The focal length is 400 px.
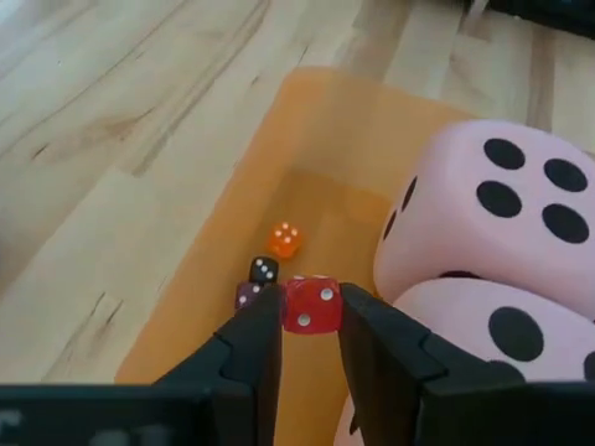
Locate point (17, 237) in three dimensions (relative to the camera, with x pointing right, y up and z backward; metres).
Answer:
(-0.150, -0.008, -0.206)

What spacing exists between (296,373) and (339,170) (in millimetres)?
128

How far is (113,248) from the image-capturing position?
211 mm

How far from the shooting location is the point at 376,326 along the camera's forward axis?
3.10 inches

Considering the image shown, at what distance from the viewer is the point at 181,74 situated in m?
0.291

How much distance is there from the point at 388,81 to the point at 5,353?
30.2 cm

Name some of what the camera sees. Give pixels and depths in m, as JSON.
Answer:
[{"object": "tiny red die", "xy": [310, 305], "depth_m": 0.101}]

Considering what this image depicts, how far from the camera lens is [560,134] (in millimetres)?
309

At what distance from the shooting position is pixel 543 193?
160 millimetres

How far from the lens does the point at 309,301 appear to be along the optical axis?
0.332ft

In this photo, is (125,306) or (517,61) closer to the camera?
(125,306)

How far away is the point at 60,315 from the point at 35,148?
11.5 centimetres

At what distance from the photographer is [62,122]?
253 mm

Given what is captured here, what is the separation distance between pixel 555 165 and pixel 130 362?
0.204 meters

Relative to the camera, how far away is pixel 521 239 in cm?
14.7

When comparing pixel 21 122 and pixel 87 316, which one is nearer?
pixel 87 316

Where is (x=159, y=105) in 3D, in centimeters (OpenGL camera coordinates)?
(-9.5, 8.1, -27.2)

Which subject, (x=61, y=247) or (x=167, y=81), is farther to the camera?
(x=167, y=81)
